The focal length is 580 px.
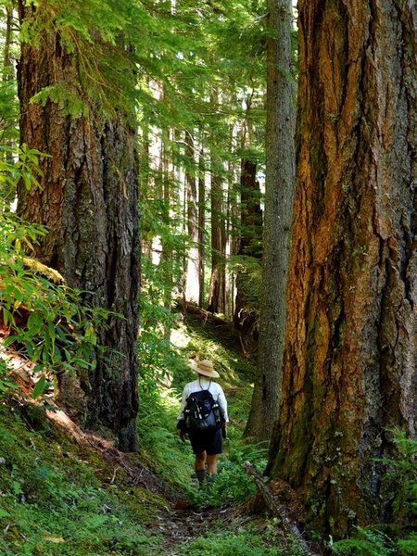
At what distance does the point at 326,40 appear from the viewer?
4070 mm

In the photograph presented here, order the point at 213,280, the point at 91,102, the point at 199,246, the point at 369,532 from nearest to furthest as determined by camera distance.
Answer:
the point at 369,532 < the point at 91,102 < the point at 199,246 < the point at 213,280

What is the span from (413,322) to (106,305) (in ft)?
11.9

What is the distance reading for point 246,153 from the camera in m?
17.4

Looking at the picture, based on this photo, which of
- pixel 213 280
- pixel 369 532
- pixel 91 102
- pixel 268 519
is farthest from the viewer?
pixel 213 280

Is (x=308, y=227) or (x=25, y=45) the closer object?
(x=308, y=227)

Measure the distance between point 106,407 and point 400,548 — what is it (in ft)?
13.3

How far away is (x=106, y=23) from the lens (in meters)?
4.19

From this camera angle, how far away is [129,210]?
6734mm

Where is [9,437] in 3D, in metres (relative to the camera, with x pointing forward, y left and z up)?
(4.41, 1.51, -1.22)

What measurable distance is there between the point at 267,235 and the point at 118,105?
590 centimetres

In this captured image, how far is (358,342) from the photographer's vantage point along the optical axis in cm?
385

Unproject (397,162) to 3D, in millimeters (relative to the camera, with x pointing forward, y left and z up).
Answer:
(3865, -1259, 770)

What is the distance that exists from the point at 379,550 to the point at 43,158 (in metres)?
4.80

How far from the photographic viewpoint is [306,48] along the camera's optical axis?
4.28 metres

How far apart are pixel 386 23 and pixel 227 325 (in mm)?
17452

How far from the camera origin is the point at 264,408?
34.8 feet

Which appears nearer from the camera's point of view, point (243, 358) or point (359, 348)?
point (359, 348)

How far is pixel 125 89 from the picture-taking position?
17.1 ft

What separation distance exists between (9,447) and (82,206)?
9.07 feet

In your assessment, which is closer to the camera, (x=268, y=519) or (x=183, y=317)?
(x=268, y=519)

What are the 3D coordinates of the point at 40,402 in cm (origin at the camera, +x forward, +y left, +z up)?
(536, 156, -115)

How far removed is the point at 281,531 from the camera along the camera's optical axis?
389cm
